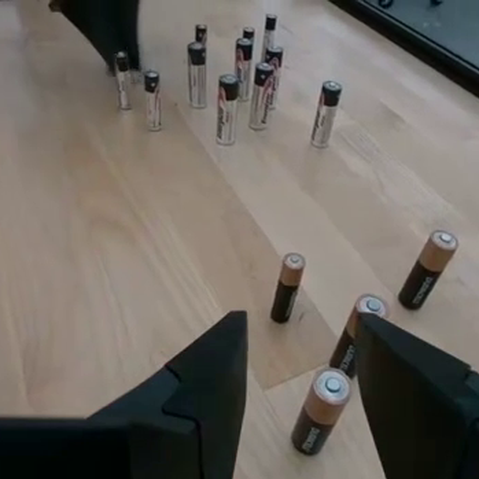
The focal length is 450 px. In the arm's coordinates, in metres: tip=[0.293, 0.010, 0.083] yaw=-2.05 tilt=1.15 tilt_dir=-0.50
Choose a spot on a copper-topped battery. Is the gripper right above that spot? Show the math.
Copper-topped battery: pixel (321, 409)
Where the gripper would land: (276, 465)
Gap right in the image ~ 0.012 m
Gap up in the image ~ 0.004 m
Image right, in the arm's axes = (cos(yaw), sin(yaw)) = (cos(-2.05), sin(-2.05)) = (-0.461, -0.887)
Image up, in the arm's axes = (-sin(yaw), cos(yaw)) = (0.887, -0.461)
Move = gap right * image right + gap up * image up = 0.012 * (-0.461, -0.887) + 0.004 * (0.887, -0.461) = (-0.002, -0.012) m
Target = tip + move = (0.293, 0.010) + (-0.002, -0.012) = (0.291, -0.002) m
Distance to move = sqrt((-0.002)**2 + (-0.012)**2) = 0.012 m
Lined up (within 0.02 m)? 0.012 < 0.02, so yes
